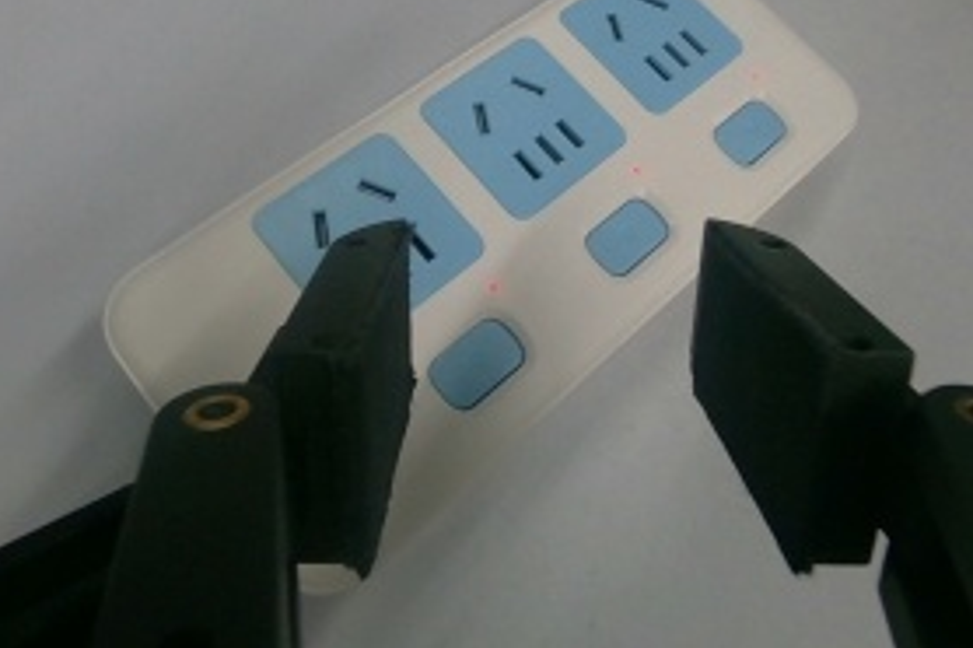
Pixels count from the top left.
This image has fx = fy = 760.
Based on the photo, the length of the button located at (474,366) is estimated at 1.8cm.
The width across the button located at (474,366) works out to 1.1cm.
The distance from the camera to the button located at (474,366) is 14.7cm.
